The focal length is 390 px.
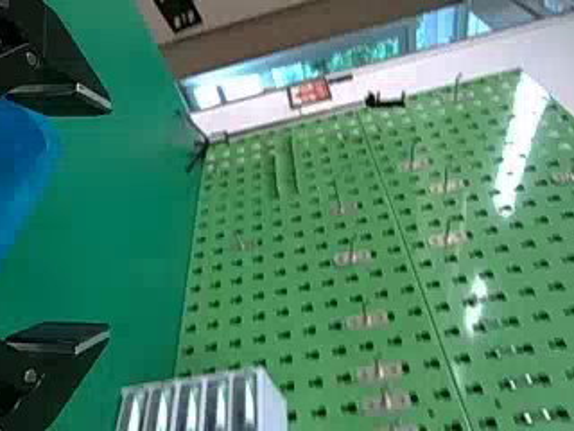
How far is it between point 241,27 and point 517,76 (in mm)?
1800

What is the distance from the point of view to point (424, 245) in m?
0.811

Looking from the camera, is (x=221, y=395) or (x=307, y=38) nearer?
(x=221, y=395)

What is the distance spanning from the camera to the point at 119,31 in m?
0.837

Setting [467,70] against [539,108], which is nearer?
[539,108]

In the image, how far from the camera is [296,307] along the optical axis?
779mm

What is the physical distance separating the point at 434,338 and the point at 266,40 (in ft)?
7.562

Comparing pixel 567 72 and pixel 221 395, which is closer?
pixel 221 395

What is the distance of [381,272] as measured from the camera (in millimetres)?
791

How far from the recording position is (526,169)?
884 millimetres

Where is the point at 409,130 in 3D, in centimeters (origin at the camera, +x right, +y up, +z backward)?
(34.0, 23.6, -107.9)

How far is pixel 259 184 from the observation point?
1.077 meters

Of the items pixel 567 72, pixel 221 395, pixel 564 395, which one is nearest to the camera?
pixel 221 395

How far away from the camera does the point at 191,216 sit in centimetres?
101.4

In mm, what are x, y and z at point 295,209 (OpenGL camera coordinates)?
(19, 16, -975)

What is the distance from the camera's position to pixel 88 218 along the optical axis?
59.2cm

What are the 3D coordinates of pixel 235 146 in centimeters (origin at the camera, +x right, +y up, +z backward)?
(-16.3, 21.9, -123.3)

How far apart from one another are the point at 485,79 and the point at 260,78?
2.995 metres

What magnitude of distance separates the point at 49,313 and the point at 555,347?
0.745 metres

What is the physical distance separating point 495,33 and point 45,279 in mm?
1727

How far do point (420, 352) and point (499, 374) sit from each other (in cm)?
12.1

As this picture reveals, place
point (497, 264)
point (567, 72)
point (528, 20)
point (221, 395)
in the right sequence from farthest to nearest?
point (528, 20) → point (567, 72) → point (497, 264) → point (221, 395)

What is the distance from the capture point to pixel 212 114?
1712 millimetres
